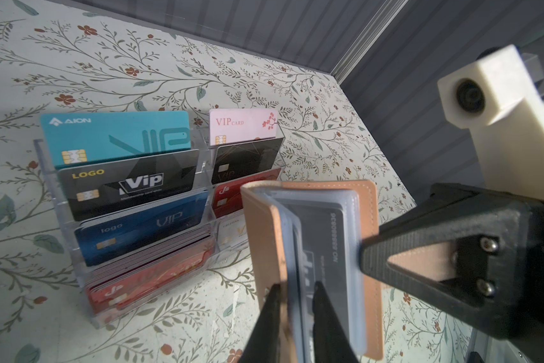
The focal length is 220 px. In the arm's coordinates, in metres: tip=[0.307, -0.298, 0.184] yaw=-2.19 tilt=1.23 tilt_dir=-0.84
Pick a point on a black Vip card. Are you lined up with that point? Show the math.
Black Vip card: at (103, 188)
Spot straight below the gripper: (294, 296)
Gap right in the image ≈ -0.105 m
Gap up in the image ≈ 0.071 m
Image right, in the arm's axes = (cos(yaw), sin(yaw)) = (cos(-2.19), sin(-2.19)) = (-0.580, -0.814)
Image up, in the arm's axes = (-sin(yaw), cos(yaw)) = (0.814, -0.580)
Move = gap right × image right + gap up × image up = -0.105 × (-0.580, -0.814) + 0.071 × (0.814, -0.580) = (0.119, 0.044) m
Target = tip + move = (0.307, -0.298) + (0.119, 0.044) = (0.426, -0.254) m
Length of the move = √(0.119² + 0.044²) = 0.127 m
Lined up (within 0.02 m)? 0.127 ≥ 0.02, so no
